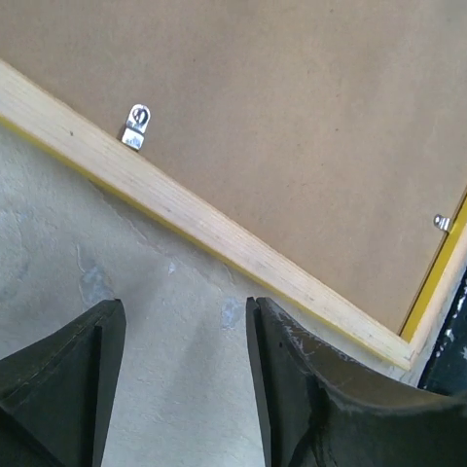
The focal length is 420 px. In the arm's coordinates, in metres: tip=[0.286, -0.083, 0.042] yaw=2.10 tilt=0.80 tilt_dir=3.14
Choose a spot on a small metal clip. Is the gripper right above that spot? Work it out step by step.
Small metal clip: pixel (138, 116)
Where the gripper would land: (153, 284)
Offset right in the image ≈ -0.008 m
Offset up in the image ≈ 0.068 m
Image right, in the arm's axes = (cos(yaw), sin(yaw)) = (cos(2.10), sin(2.10)) = (-0.505, 0.863)
Image up, in the arm's axes = (-sin(yaw), cos(yaw)) = (-0.863, -0.505)
Move = offset right * image right + offset up * image up = -0.008 * (-0.505, 0.863) + 0.068 * (-0.863, -0.505) = (-0.055, -0.041) m
Target = tip + move = (0.286, -0.083) + (-0.055, -0.041) = (0.231, -0.124) m
Length of the move = sqrt((-0.055)^2 + (-0.041)^2) = 0.069 m
Lined up (within 0.02 m)? 0.069 >= 0.02, so no
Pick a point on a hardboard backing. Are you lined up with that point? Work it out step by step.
Hardboard backing: pixel (325, 102)
Where the gripper would land: (153, 284)
Offset right in the image ≈ 0.091 m
Offset up in the image ≈ 0.081 m
Image right, in the arm's axes = (cos(yaw), sin(yaw)) = (cos(2.10), sin(2.10)) = (-0.505, 0.863)
Image up, in the arm's axes = (-sin(yaw), cos(yaw)) = (-0.863, -0.505)
Move = offset right * image right + offset up * image up = 0.091 * (-0.505, 0.863) + 0.081 * (-0.863, -0.505) = (-0.116, 0.038) m
Target = tip + move = (0.286, -0.083) + (-0.116, 0.038) = (0.170, -0.045) m
Length of the move = sqrt((-0.116)^2 + 0.038^2) = 0.122 m
Lined up (within 0.02 m)? 0.122 >= 0.02, so no
